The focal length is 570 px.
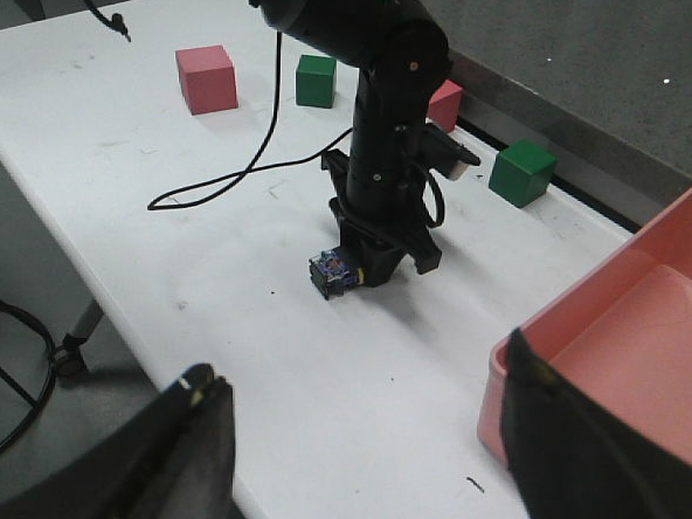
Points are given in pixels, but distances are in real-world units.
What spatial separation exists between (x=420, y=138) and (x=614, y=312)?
10.17 inches

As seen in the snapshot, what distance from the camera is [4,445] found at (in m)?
1.161

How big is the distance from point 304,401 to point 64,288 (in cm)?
119.3

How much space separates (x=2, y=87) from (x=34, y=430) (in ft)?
2.486

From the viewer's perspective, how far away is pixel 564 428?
8.6cm

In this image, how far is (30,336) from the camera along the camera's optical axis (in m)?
1.362

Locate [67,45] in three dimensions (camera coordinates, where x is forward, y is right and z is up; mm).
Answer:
(827, -398, 307)

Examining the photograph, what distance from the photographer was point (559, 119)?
626 mm

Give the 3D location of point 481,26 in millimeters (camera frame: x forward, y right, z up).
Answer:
(747, 177, 305)

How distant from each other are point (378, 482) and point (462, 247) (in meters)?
0.263

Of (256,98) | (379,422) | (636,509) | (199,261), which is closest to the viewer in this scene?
(636,509)

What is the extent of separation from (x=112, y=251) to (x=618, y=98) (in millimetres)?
562

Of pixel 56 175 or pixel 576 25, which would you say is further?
pixel 576 25

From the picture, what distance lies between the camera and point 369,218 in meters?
0.477

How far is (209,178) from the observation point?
2.115 ft

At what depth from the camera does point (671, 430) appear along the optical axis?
45.3cm

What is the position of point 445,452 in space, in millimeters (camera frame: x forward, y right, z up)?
(439, 75, -146)

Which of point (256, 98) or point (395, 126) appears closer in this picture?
point (395, 126)

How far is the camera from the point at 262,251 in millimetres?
571

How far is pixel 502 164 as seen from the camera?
0.631 m

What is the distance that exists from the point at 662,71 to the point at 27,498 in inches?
28.09

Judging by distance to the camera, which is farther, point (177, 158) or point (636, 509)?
point (177, 158)

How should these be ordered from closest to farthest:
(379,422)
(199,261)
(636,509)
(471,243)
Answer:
(636,509) < (379,422) < (199,261) < (471,243)
